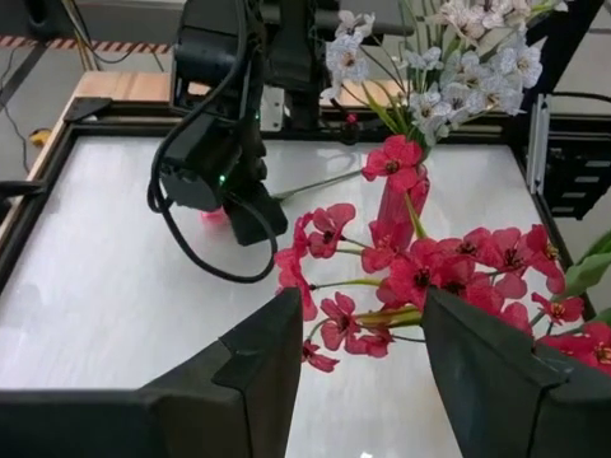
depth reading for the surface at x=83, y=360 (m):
0.47
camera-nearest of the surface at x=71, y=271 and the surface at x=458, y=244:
surface at x=458, y=244
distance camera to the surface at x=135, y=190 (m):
0.62
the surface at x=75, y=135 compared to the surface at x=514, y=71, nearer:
surface at x=514, y=71
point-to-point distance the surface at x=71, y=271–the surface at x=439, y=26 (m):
0.50
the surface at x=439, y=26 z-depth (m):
0.32
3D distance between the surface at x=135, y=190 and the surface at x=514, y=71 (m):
0.52
